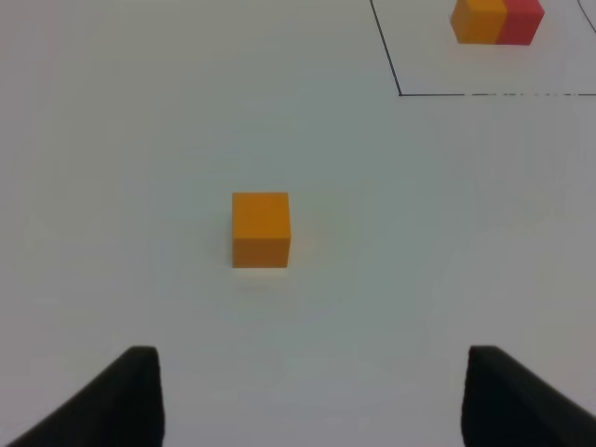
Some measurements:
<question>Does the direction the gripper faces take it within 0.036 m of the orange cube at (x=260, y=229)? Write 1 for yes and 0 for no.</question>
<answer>0</answer>
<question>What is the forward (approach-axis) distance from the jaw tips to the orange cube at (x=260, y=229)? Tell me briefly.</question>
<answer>0.249 m or so.</answer>
